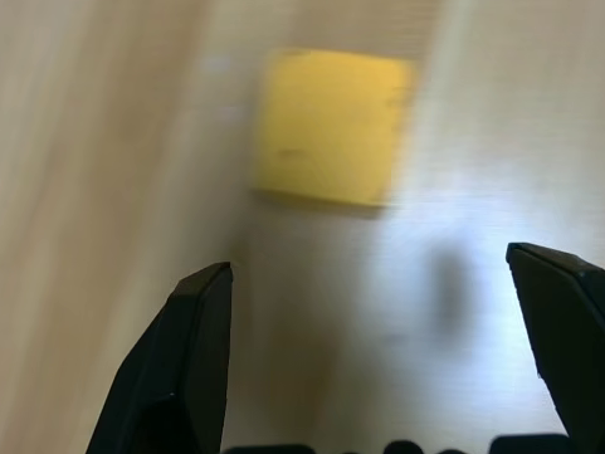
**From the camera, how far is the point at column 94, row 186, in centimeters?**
17.9 cm

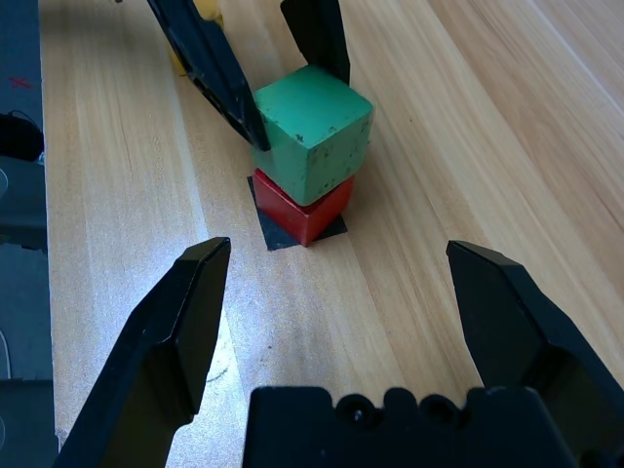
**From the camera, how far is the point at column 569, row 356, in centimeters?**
7.7 cm

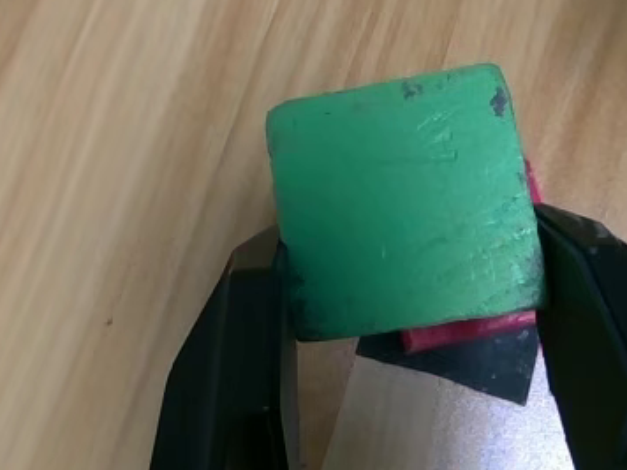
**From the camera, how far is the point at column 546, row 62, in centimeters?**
21.4 cm

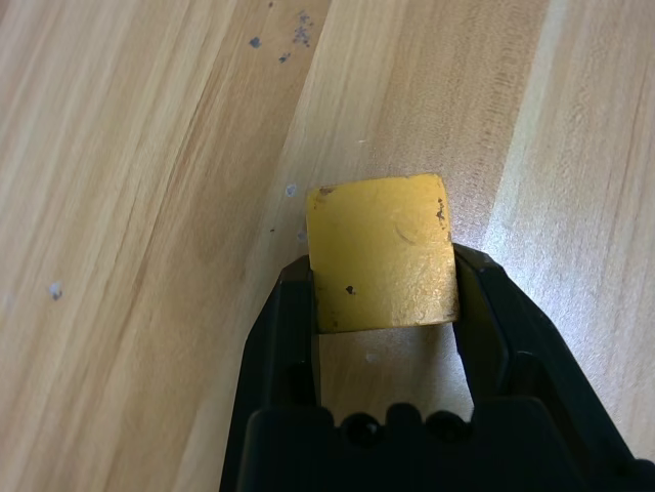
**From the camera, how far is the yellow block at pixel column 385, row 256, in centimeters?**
10.9 cm

